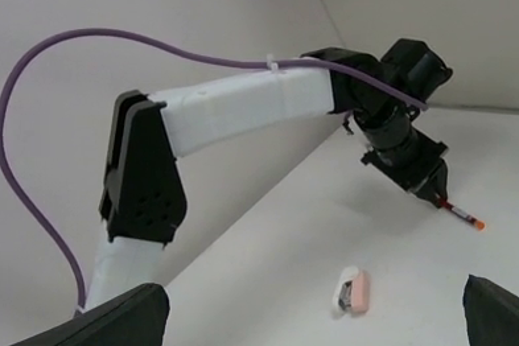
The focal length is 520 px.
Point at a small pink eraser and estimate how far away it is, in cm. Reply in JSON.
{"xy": [361, 287], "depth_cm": 66.5}
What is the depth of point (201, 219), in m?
0.96
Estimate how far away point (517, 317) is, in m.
0.11
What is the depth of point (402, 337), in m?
0.61
